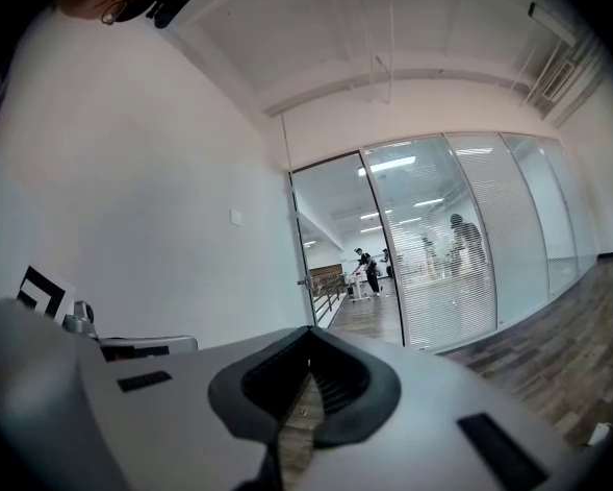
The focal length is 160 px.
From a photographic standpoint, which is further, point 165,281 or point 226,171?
point 226,171

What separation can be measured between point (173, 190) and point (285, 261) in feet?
3.381

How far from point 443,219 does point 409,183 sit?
19.67 inches

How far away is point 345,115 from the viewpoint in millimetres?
1679

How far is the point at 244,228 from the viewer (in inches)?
38.05

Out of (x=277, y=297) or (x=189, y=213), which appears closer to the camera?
(x=189, y=213)

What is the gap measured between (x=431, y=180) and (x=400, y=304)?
4.287ft

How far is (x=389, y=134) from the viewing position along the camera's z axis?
4.870ft

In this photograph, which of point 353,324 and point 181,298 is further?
point 353,324

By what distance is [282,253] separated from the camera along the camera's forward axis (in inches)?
55.19

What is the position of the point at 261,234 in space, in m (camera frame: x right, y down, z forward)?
(-0.334, -0.086, 1.148)

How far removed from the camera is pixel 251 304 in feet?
2.855

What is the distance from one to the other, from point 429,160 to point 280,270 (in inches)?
75.98

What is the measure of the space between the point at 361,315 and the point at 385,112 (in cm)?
339.5

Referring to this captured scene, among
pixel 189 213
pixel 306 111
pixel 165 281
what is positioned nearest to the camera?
pixel 165 281

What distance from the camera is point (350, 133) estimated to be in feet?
5.375

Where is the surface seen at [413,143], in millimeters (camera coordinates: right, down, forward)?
(1210, -1169, 1392)

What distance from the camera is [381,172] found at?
149.6cm

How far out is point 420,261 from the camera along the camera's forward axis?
50.79 inches

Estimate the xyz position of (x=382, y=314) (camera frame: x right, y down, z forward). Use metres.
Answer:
(1.465, 1.328, 2.703)

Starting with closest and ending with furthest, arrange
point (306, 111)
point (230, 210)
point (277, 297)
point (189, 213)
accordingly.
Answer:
point (189, 213) → point (230, 210) → point (277, 297) → point (306, 111)

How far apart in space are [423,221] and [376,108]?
1570mm

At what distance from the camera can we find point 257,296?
94.6cm
